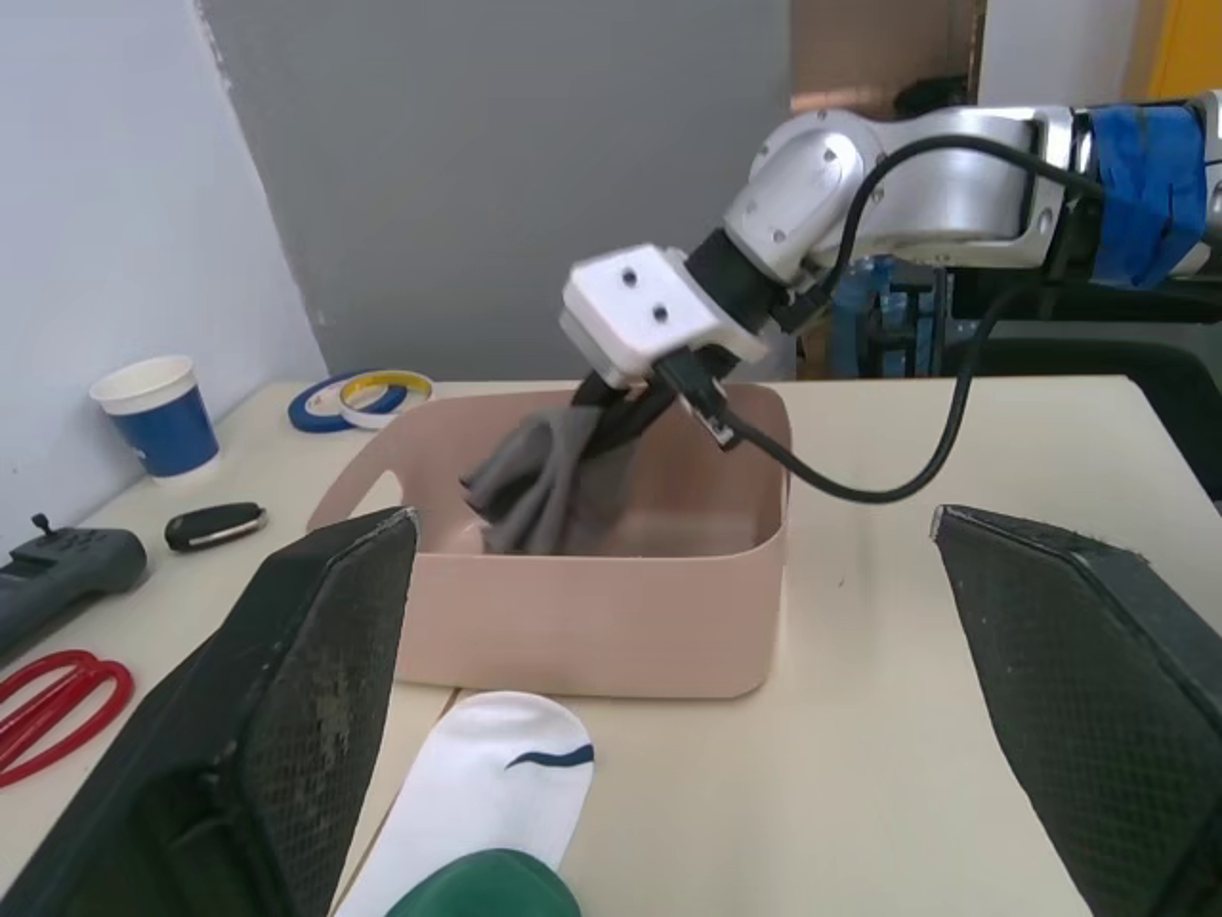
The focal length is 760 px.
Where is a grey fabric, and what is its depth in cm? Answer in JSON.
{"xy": [575, 501], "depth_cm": 38.6}
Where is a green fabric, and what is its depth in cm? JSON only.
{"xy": [489, 883], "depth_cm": 29.5}
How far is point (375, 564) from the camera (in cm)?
8.3
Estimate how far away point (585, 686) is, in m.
0.382
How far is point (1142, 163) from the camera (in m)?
0.272
